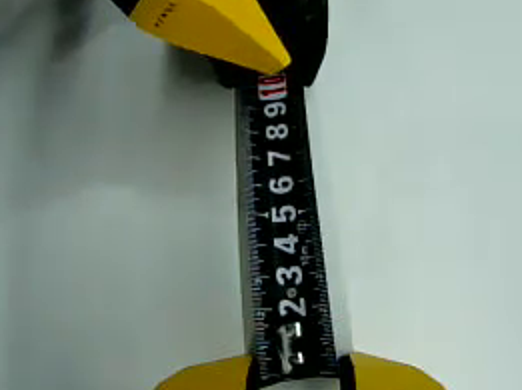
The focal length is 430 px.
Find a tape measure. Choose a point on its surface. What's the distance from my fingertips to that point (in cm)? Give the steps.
Where the fingertips would meet: pixel (311, 340), depth ≈ 12.5 cm
Tape measure: pixel (293, 347), depth ≈ 10.9 cm
Ahead = object depth − fingertip depth = 10.9 − 12.5 = -1.6 cm
Right of the fingertips ≈ -0.6 cm
Down from the fingertips ≈ -0.6 cm
Total distance = √(ahead² + right² + down²) = √((-1.6)² + (-0.6)² + (-0.6)²) = 1.8 cm
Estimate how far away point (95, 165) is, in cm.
15.3
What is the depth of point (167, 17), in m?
0.115
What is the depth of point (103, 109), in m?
0.164
